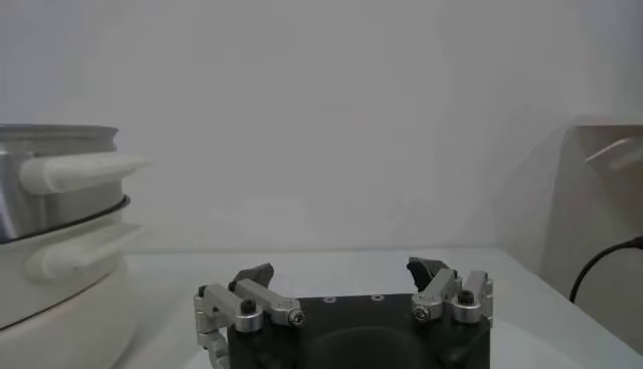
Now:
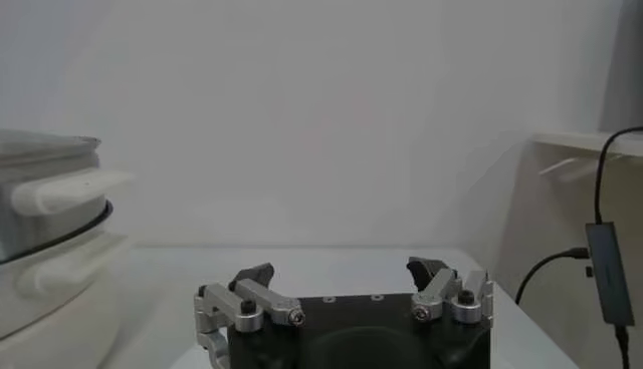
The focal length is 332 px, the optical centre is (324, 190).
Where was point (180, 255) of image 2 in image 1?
[202, 259]
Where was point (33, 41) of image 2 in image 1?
[60, 50]
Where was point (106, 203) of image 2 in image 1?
[124, 196]
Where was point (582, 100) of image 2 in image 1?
[628, 80]
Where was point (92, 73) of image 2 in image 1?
[115, 78]
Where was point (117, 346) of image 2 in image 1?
[134, 348]
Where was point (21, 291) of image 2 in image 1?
[29, 275]
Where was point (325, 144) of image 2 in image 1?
[348, 140]
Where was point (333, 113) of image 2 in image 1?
[355, 107]
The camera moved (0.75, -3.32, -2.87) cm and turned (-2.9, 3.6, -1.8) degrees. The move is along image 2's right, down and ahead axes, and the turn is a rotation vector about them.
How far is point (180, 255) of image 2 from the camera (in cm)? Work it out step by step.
In image 1: (202, 259)
Lens distortion: small
Corrected for the turn = (202, 259) rotated by (2.9, -3.6, 1.8) degrees = (177, 239)
Parallax in y = 239 − 255 = -16 px
Pixels from centre = 239 − 190 = 49 px
Depth = (focal length × move down − pixels from centre × move ahead) / parallax = (332 × (-3.32) − 49 × (-2.87)) / (-16) = (-1102.24 − (-140.63)) / (-16) = -961.61 / (-16) = 60.1 cm
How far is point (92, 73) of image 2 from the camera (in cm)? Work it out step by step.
In image 1: (115, 78)
Lens distortion: small
Corrected for the turn = (115, 78) rotated by (2.9, -3.6, 1.8) degrees = (84, 46)
Parallax in y = 46 − 73 = -27 px
Pixels from centre = 46 − 190 = -144 px
Depth = (focal length × move down − pixels from centre × move ahead) / parallax = (332 × (-3.32) − (-144) × (-2.87)) / (-27) = (-1102.24 − 413.28) / (-27) = -1515.52 / (-27) = 56.1 cm
